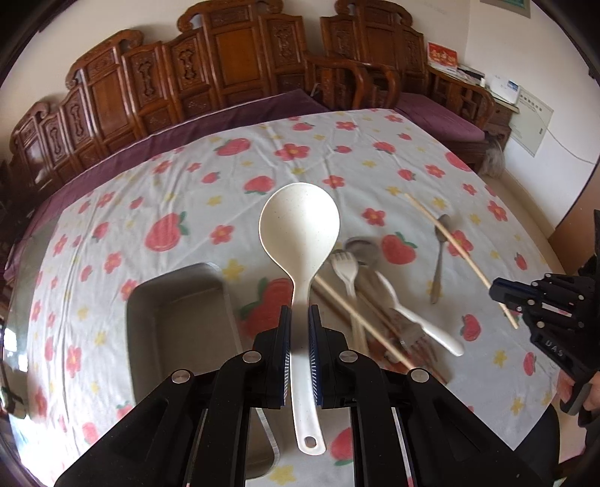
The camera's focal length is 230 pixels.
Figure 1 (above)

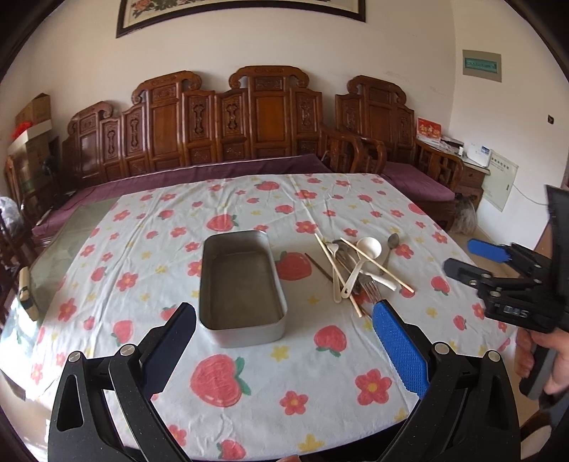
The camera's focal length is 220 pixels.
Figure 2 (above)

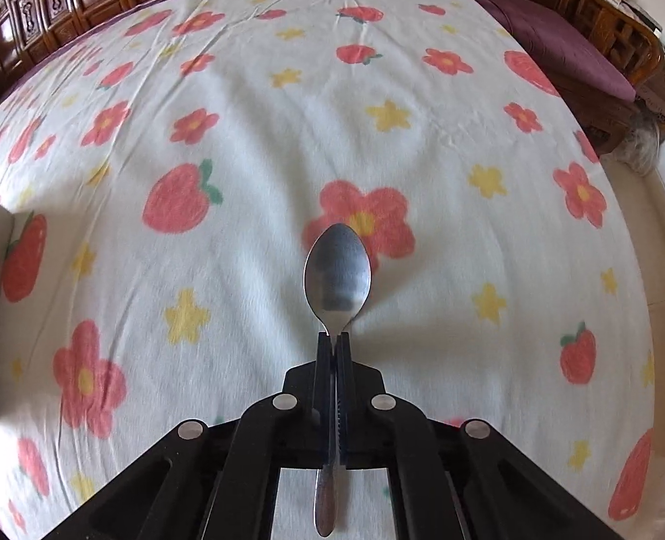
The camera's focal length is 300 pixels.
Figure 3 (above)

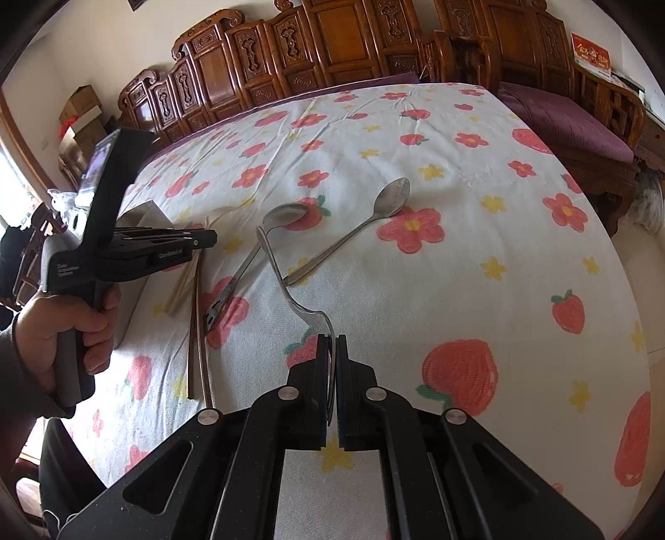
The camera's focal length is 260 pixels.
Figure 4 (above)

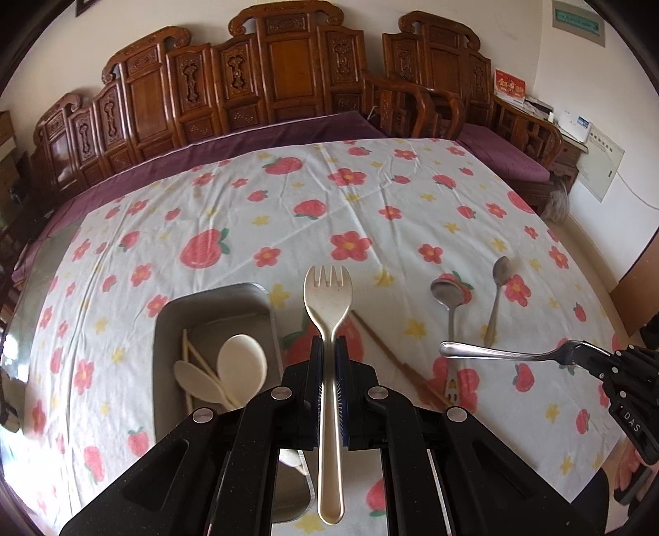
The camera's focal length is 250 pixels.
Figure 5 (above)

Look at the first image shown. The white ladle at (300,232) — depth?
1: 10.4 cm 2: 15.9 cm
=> 2
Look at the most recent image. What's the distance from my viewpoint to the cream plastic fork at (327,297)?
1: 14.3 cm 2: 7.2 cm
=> 1
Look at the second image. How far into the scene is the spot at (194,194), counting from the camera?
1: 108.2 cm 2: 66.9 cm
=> 2
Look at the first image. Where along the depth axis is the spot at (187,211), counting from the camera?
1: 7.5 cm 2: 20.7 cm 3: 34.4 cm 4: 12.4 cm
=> 3
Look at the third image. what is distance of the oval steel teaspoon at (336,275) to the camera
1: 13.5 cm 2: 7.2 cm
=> 1
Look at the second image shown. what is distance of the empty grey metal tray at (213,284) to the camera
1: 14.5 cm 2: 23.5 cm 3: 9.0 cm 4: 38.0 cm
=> 4
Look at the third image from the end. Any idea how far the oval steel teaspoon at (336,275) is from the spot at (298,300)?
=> 2.1 cm.
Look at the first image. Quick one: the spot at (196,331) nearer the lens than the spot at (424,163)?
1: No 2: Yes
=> 2
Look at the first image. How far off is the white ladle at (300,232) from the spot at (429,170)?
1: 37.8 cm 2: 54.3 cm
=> 1
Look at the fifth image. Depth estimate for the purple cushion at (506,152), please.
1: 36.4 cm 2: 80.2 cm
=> 2
